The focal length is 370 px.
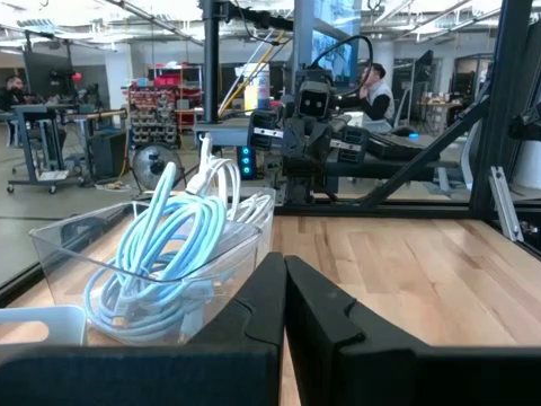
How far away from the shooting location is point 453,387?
3.7cm

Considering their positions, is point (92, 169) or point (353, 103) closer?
point (353, 103)

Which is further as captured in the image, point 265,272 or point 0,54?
point 0,54

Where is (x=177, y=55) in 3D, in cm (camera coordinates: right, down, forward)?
(-105.4, -166.1, 407.1)

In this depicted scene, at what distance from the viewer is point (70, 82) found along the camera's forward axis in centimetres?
359.9

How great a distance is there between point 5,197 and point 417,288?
3546mm

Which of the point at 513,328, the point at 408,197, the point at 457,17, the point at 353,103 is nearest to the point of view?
the point at 513,328

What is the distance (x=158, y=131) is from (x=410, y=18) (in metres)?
2.780

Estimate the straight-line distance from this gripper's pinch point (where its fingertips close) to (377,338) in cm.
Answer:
5.1

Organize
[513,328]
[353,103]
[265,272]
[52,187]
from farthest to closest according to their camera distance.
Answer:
[52,187], [353,103], [513,328], [265,272]

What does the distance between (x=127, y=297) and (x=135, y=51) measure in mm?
4376

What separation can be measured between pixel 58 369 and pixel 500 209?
70.0cm

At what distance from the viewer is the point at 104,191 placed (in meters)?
3.100

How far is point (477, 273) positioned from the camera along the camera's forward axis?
0.433 meters

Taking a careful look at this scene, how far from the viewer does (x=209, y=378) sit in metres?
0.035

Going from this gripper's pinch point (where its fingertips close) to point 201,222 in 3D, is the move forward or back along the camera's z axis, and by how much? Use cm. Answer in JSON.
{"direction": "forward", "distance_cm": 21.8}

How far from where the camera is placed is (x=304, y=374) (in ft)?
0.258

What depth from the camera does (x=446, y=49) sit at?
3863 mm

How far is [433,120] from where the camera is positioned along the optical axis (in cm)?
371.6

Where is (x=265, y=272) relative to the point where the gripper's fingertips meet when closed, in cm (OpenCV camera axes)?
(-0.5, -0.3, -1.8)

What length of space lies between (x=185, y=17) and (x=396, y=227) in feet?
13.277

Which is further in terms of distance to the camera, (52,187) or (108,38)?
(108,38)

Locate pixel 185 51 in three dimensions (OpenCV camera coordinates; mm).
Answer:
(-963, -1706, 4064)

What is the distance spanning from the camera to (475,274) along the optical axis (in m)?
0.430

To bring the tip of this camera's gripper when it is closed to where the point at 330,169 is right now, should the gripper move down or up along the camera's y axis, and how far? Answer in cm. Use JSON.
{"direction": "up", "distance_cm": 8.5}

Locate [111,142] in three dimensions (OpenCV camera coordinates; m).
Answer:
(-1.551, -0.585, 3.459)

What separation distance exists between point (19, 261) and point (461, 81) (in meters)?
4.069
